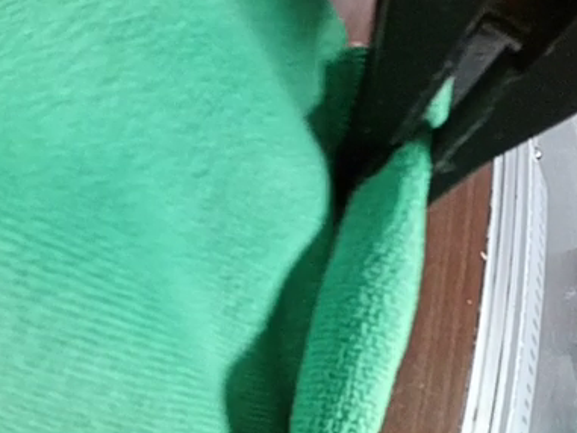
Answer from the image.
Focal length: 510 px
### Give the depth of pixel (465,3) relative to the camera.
75 millimetres

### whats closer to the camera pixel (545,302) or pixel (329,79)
pixel (329,79)

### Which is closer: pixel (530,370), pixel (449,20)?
pixel (449,20)

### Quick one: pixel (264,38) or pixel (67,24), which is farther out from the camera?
pixel (264,38)

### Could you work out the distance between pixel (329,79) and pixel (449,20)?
40 millimetres

